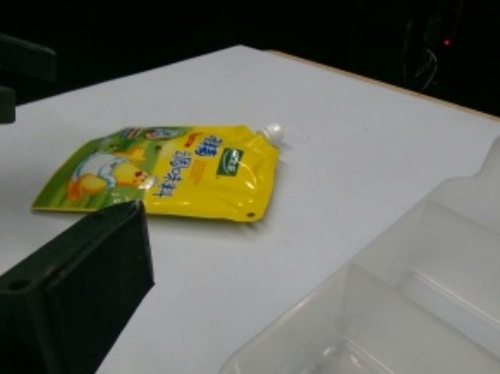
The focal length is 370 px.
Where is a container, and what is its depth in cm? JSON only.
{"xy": [451, 294], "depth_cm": 24.5}
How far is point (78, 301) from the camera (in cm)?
6.2
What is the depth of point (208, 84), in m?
0.543
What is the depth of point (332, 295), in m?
0.190
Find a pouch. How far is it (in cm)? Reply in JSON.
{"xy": [167, 168], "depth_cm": 33.6}
